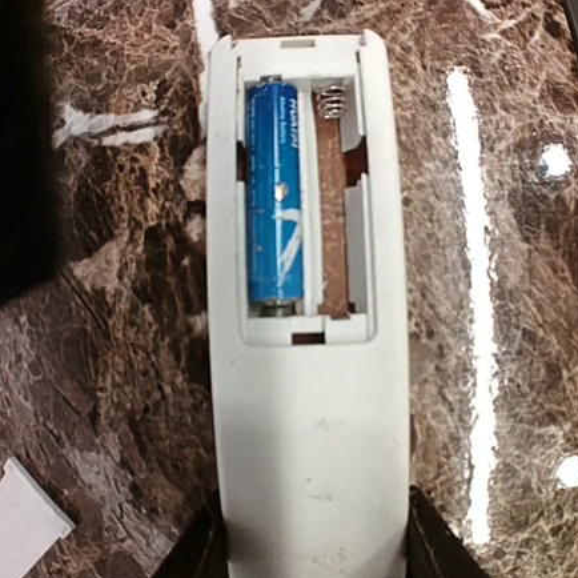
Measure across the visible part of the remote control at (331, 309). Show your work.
Actual size ≈ 3.5 cm
Edges: (209, 314), (406, 306)
Size in pixels = √((406 − 209)² + (314 − 306)²) = 197 px
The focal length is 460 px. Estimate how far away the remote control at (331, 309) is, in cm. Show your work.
Distance from the camera = focal length × actual size ÷ size in pixels = 460 × 3.5 ÷ 197 = 8.2 cm
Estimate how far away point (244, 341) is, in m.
0.079
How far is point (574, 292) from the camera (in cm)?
9.5
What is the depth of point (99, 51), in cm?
10.8
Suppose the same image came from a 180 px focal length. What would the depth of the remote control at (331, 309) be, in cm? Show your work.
Distance from the camera = focal length × actual size ÷ size in pixels = 180 × 3.5 ÷ 197 = 3.2 cm
